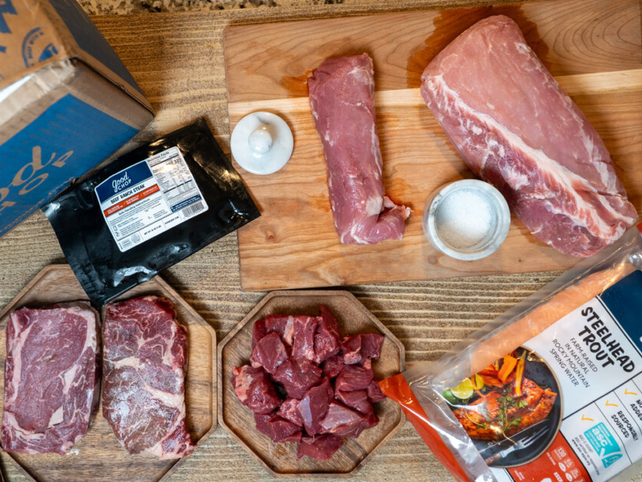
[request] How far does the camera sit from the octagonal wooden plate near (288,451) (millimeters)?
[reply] 643 mm
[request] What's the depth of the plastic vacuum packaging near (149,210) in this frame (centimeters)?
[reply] 62.2 cm
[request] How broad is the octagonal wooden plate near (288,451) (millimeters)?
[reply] 194 mm
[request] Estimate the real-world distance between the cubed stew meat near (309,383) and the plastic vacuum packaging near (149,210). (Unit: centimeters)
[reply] 24.4 cm
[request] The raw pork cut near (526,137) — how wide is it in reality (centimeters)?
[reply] 11.6 cm
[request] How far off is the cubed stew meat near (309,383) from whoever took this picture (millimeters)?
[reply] 629 mm
